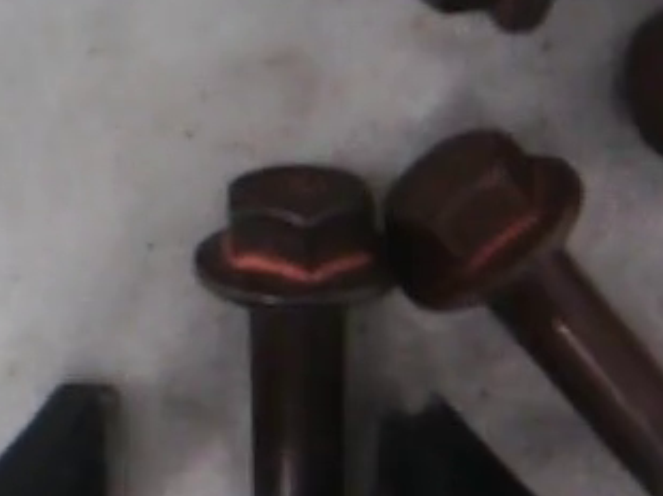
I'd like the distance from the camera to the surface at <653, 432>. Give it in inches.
around 4.6 inches
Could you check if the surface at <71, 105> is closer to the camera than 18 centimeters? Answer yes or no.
yes
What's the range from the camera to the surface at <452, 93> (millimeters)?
around 112 millimeters
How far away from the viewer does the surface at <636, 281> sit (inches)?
around 4.8 inches
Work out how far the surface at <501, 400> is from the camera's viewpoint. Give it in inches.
around 4.9 inches
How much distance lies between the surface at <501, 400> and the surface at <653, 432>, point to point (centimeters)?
around 1.6 centimeters
